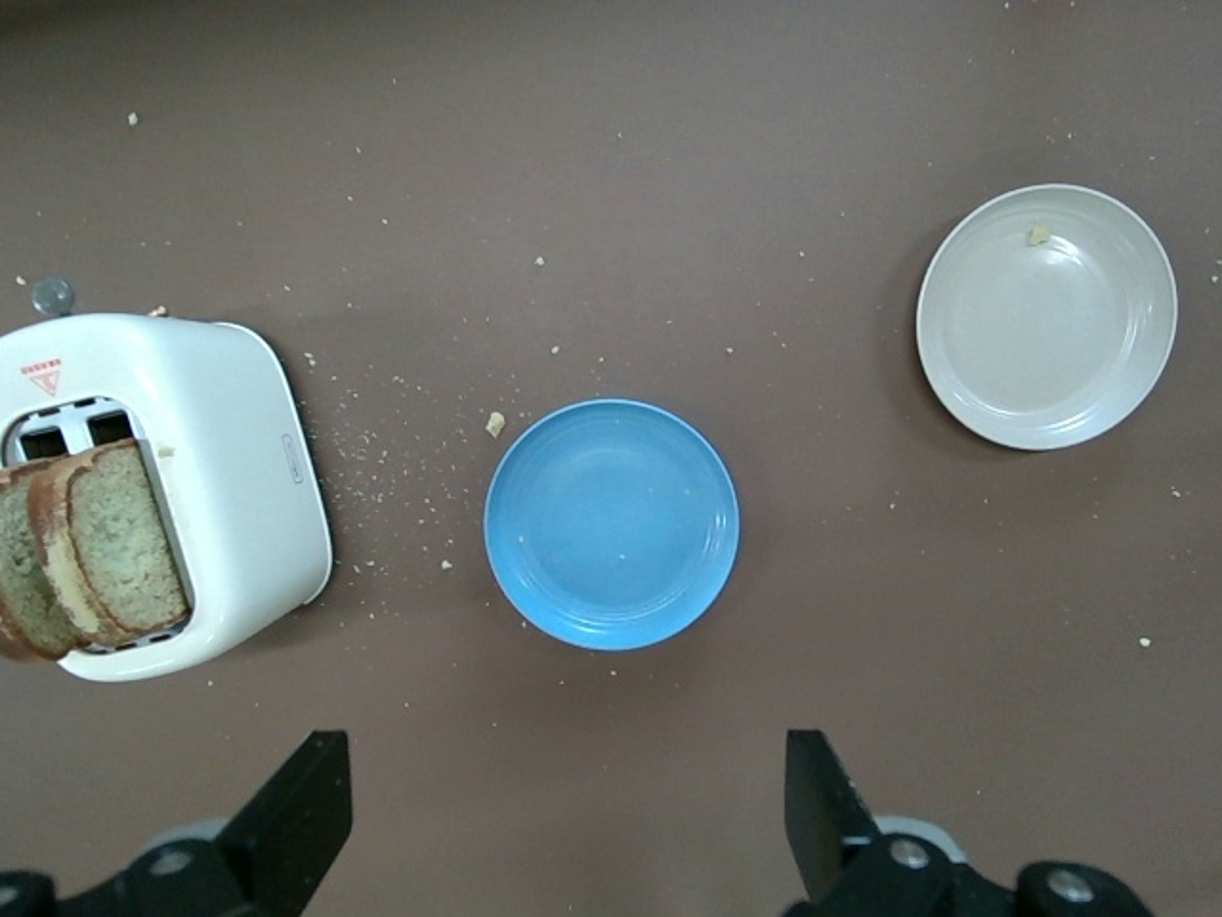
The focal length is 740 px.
Which border of the frame, right or left, lies furthest from the toaster?
A. left
B. right
Answer: B.
To set a sponge in the same half of the image as the toaster, should the robot put it in the left or right half?
A. right
B. left
Answer: B.
